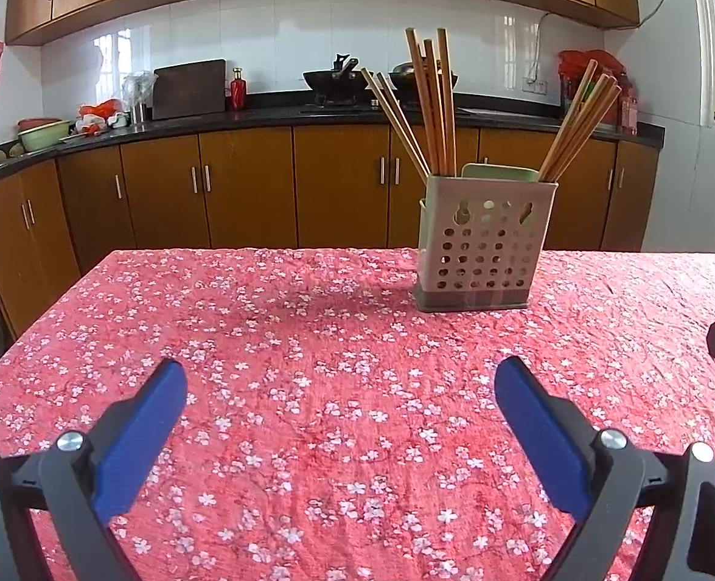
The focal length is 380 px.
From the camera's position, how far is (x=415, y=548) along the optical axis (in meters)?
0.174

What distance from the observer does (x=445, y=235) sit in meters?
0.350

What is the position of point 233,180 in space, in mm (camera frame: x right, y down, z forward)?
(-498, -440, 1406)

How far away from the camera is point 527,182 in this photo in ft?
1.052

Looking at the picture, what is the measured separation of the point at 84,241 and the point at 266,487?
181.6 cm

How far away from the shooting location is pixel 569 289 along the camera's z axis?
434 mm

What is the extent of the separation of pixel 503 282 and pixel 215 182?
1324mm

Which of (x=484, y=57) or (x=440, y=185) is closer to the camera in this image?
(x=440, y=185)

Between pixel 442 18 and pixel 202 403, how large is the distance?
2.133 metres

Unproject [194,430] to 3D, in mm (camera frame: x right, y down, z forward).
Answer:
(-118, 105, 243)

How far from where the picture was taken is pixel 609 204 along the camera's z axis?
5.227 ft

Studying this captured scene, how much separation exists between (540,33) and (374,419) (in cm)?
238.4

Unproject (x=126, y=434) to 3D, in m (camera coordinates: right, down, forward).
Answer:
(-0.053, 0.035, 0.071)

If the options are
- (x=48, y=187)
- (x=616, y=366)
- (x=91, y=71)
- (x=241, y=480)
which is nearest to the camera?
(x=241, y=480)

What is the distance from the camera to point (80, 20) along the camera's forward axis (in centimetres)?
120.4

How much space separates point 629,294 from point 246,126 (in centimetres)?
136.0

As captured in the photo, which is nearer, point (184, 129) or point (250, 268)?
point (250, 268)

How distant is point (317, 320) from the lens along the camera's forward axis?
377 mm

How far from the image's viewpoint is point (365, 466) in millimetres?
227

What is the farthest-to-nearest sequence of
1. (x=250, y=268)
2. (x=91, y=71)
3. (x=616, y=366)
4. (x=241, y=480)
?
(x=91, y=71) > (x=250, y=268) > (x=616, y=366) > (x=241, y=480)

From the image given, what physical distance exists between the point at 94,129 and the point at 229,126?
969 mm

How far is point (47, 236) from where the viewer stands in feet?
4.084

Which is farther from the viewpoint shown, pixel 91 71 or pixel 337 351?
pixel 91 71
